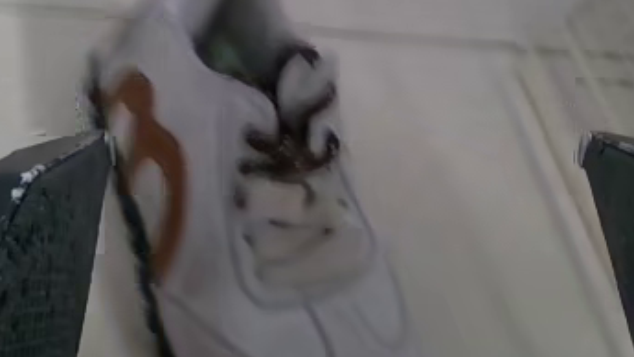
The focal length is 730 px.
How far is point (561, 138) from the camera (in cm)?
35.6
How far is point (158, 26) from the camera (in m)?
0.224
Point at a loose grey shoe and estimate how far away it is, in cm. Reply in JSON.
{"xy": [247, 218], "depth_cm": 20.2}
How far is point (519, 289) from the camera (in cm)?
29.0
